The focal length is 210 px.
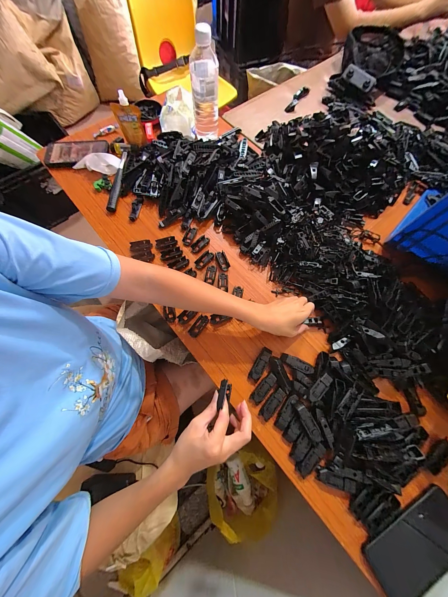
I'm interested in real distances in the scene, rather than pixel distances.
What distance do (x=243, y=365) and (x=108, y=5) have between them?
2.273 meters

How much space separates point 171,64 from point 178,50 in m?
0.314

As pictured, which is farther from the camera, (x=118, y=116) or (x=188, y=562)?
(x=188, y=562)

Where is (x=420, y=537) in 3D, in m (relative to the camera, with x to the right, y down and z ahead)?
(0.353, 0.430, 0.374)

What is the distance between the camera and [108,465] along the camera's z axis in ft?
1.917

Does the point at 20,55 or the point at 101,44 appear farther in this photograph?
the point at 101,44

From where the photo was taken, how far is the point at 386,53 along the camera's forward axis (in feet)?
2.377

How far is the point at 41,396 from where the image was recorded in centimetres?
23.2

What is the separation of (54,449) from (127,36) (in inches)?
89.60

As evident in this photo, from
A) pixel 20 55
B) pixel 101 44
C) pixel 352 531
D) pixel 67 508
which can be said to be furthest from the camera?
pixel 101 44

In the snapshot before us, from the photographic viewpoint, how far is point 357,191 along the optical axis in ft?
1.685

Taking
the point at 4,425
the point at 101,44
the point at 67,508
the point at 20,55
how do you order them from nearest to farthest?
1. the point at 4,425
2. the point at 67,508
3. the point at 20,55
4. the point at 101,44

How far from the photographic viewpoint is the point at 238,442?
0.935ft

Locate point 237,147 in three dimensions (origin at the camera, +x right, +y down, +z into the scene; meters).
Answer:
(0.036, -0.405, 0.558)

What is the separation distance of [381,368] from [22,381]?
1.754 feet

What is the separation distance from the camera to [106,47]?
1361mm

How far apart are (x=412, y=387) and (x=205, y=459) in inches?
15.35

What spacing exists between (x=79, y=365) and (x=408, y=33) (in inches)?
60.86

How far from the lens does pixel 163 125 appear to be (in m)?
0.605

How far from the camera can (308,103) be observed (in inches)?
27.13

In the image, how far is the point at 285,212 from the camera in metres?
0.454

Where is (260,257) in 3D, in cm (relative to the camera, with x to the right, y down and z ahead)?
(8.2, -9.2, 46.7)
